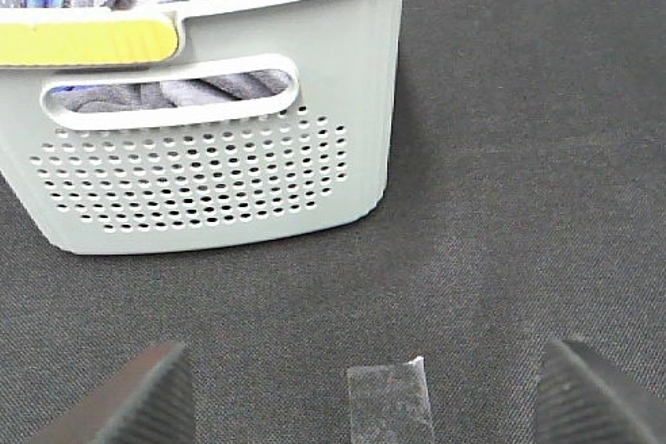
- Based on the wrist camera, what up or down move of the end effector aligns it with the yellow strip @ 54,42?
- 3.8cm up.
- How far from the tips of my gripper is the basket @ 202,176?
- 27.5cm.
- is the yellow strip @ 54,42 more right than the gripper fingers
Answer yes or no.
- No.
